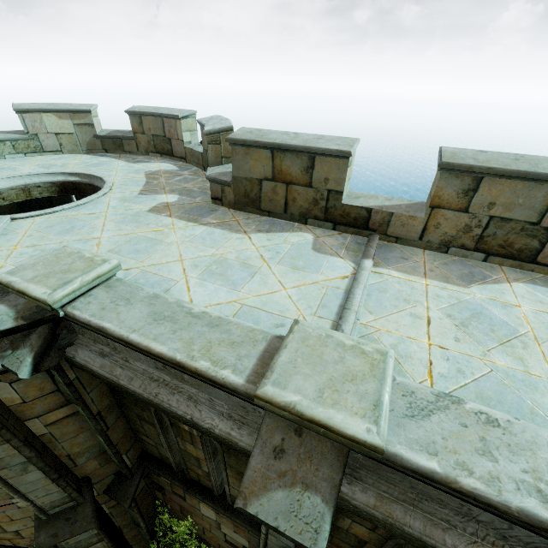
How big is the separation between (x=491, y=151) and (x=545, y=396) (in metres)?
3.52

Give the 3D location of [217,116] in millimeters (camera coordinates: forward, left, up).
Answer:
(7562, 1548, 4337)

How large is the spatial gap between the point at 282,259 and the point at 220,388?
2.31 metres

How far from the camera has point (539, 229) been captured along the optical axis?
4031 mm

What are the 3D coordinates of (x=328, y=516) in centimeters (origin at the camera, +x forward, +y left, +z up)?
(213, -42, -189)

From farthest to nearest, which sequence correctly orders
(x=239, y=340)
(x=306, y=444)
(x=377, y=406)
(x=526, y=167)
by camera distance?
(x=526, y=167), (x=239, y=340), (x=306, y=444), (x=377, y=406)

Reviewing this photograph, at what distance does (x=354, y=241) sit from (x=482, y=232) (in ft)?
6.38

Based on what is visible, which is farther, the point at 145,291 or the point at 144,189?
the point at 144,189

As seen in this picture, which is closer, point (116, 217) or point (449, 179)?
point (449, 179)

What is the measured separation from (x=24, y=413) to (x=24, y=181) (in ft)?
21.6

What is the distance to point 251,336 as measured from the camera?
2.86 meters

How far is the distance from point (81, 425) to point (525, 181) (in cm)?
801

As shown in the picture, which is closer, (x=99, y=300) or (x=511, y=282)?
(x=99, y=300)

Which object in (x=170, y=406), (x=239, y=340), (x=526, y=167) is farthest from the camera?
(x=526, y=167)

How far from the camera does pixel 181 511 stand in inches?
265

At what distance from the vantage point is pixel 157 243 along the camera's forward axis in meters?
4.72

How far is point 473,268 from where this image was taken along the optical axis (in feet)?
14.4

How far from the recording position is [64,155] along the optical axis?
9.74 metres

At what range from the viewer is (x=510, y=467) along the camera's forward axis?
1927 mm

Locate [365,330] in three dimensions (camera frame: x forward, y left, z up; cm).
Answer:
(320, -106, -65)

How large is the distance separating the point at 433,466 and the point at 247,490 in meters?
1.48

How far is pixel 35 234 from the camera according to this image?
16.0ft

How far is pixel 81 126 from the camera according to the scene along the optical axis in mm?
9570
